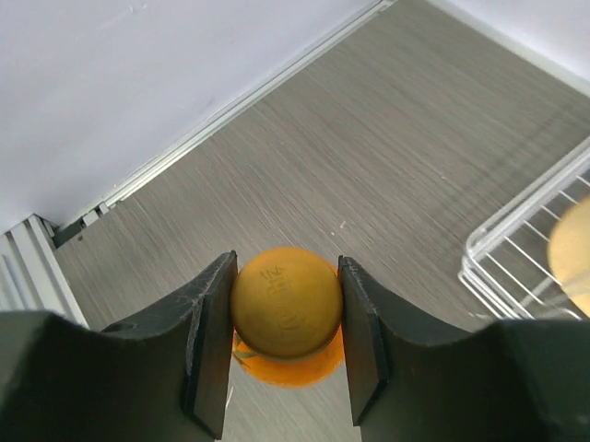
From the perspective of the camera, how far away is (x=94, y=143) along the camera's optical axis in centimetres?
51.5

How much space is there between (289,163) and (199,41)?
21.4 centimetres

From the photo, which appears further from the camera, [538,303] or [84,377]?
[538,303]

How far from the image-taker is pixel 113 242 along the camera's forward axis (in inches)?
19.76

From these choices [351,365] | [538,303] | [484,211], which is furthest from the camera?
[484,211]

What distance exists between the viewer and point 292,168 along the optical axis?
0.50 metres

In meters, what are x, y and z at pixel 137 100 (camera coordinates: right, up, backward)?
(-0.226, 0.171, -0.512)

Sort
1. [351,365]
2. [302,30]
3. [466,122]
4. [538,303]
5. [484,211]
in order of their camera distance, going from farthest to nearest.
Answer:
[302,30] > [466,122] > [484,211] > [538,303] > [351,365]

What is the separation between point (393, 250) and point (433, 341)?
0.39 metres

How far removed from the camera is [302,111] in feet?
1.77

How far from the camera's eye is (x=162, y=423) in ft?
0.23

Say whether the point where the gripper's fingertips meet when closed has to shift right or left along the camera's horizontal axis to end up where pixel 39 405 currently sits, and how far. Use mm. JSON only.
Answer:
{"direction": "left", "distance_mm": 25}

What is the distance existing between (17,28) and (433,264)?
1.698 ft

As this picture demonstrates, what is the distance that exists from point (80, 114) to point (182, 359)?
19.93 inches

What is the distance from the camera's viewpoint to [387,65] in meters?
0.55

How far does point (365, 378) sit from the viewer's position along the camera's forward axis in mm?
93

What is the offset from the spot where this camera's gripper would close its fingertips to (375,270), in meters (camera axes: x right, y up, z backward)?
(0.098, -0.042, -0.284)

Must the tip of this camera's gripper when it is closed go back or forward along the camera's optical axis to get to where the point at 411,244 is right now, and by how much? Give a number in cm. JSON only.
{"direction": "forward", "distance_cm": 28.9}

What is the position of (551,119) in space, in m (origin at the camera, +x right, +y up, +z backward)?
(0.340, 0.135, -0.475)

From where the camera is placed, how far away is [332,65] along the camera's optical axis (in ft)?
1.85

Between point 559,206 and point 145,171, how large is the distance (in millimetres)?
569

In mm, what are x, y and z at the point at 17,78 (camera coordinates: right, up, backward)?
(-311, 159, -399)

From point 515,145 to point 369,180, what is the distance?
0.20 meters

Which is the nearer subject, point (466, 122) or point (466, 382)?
point (466, 382)

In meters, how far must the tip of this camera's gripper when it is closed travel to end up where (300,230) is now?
0.32

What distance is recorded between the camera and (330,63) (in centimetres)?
56.7

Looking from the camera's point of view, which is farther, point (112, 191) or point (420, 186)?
point (112, 191)
